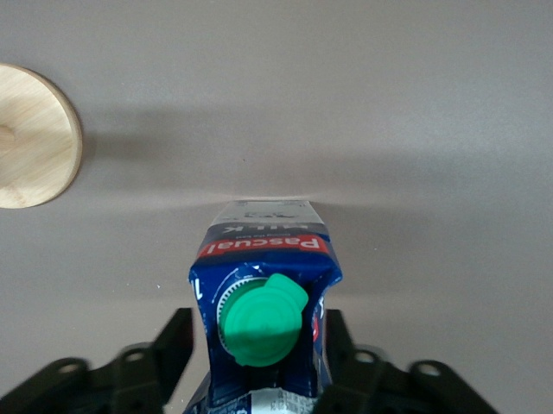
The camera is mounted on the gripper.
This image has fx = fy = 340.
Query: Can you estimate how far the milk at column 263, row 245 is from the point at column 141, row 202? I need it in mm. Return JSON.
Result: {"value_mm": 206}
Query: The point at column 185, row 284: more than 700 mm from the lens or not? Return JSON.
Result: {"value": false}
Query: What's the length of the vector from the point at column 185, row 284 to the point at column 248, row 262? I need it in mm. Return JSON.
Result: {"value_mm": 216}
Query: does the point at column 290, row 335 sit closer to the lens than the milk at column 263, row 245 does
Return JSON.
Result: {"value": true}
Query: How far away does the point at column 248, row 262 sit from the point where this was shot? I need it in mm. Return JSON.
Result: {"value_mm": 132}
Query: What is the distance between the camera and the point at column 141, row 202? I need it in mm. Return JSON.
Result: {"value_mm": 311}
